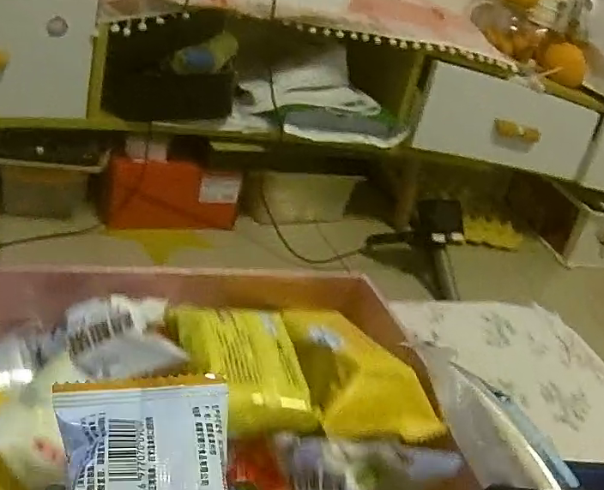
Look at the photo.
Question: Distance of the spot at 449,159 from the lens? Tell me briefly.
Answer: Maybe 120.5 cm.

Question: Is the spot at 405,361 nearer the camera than the spot at 345,8 is?
Answer: yes

Question: How far apart are the spot at 449,159 and the spot at 211,340 in real space, point to point? Tell me briefly.
Answer: Best guess: 100.3 cm.

Question: What distance is the spot at 141,97 from the camera at? Tell me briefly.
Answer: About 94.0 cm from the camera.

